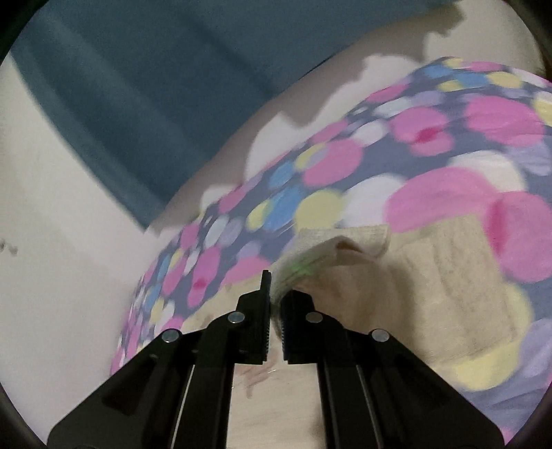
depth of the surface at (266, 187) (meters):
0.559
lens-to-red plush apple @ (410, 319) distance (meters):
not in the image
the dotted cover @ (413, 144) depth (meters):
0.290
